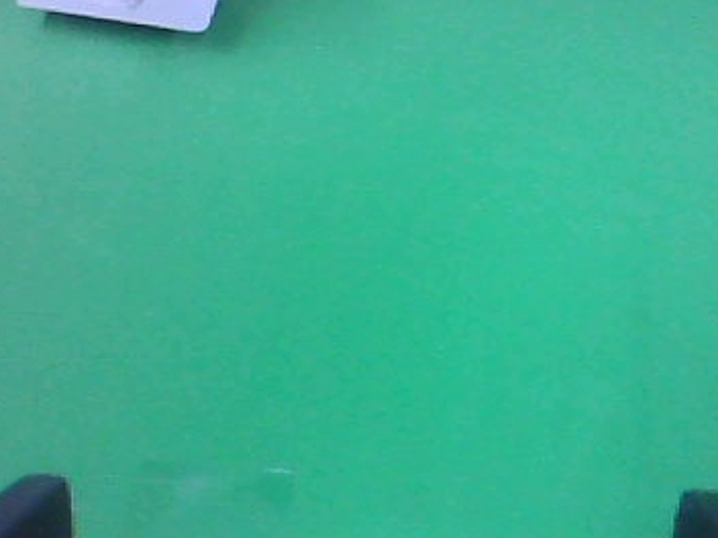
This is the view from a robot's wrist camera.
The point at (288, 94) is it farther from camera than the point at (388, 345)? Yes.
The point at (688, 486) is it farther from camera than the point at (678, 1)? No.
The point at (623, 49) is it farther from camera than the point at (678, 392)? Yes.
